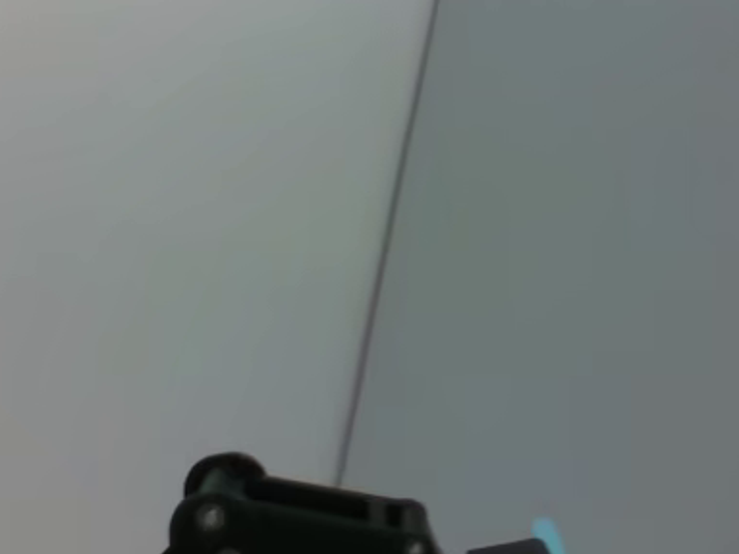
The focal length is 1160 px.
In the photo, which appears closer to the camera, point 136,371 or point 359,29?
point 136,371

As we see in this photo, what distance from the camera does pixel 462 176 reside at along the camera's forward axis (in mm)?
847

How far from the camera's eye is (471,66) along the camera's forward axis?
88.0 cm

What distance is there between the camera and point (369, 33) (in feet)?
2.986

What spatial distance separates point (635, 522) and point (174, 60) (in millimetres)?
449

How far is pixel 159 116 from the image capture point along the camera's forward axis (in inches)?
32.42

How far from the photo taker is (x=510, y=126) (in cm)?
82.0

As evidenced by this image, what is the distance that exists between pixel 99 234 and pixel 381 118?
0.244 metres

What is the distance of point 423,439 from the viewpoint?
792 millimetres

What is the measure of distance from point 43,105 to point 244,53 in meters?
0.155

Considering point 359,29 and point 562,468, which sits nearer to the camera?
point 562,468

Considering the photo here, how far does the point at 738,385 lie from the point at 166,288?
38.9 cm

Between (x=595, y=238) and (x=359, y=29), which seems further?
(x=359, y=29)

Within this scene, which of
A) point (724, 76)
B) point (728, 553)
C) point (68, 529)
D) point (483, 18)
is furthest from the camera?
point (483, 18)

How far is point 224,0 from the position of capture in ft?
2.811

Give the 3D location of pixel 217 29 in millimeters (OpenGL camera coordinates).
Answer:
(-112, 182, -852)

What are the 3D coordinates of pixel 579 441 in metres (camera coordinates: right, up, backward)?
(0.121, -0.094, -0.680)

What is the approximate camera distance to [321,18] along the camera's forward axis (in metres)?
0.892

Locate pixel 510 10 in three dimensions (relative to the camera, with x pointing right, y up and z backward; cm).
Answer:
(10.4, 19.8, -86.1)

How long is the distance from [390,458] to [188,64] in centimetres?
31.6

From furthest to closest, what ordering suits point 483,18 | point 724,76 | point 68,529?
1. point 483,18
2. point 68,529
3. point 724,76

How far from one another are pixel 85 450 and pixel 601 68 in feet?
1.379

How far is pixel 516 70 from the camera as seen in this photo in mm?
835
